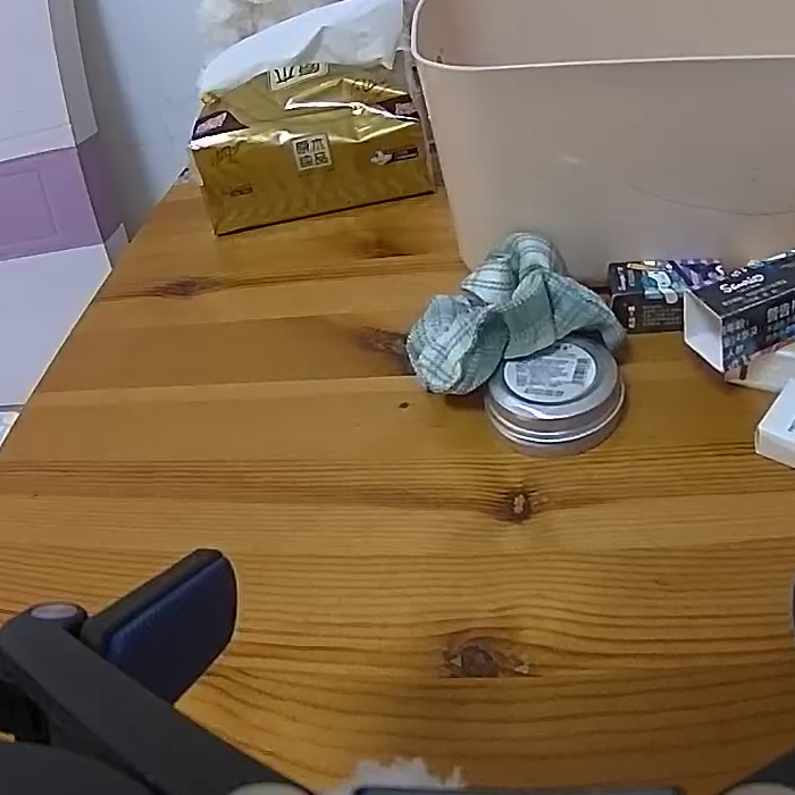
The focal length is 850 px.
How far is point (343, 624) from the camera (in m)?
0.268
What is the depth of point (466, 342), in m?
0.316
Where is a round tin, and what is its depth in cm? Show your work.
Pixel: (558, 398)
Opposite edges: (492, 425), (620, 377)
Size in pixels = sqrt((620 - 492)**2 + (425 - 377)**2) = 137 px
True size ~ 5.2 cm
Distance from the camera = focal length * true size / size in pixels = 850 * 5.2 / 137 = 32.3 cm
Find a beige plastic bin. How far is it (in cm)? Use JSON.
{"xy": [734, 106], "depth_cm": 32.0}
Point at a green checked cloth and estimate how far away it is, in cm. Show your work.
Pixel: (513, 306)
Opposite edges: (442, 392), (574, 281)
Size in pixels = sqrt((574 - 442)**2 + (392 - 281)**2) = 172 px
True size ~ 6.7 cm
Distance from the camera = focal length * true size / size in pixels = 850 * 6.7 / 172 = 33.1 cm
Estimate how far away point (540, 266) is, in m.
0.350
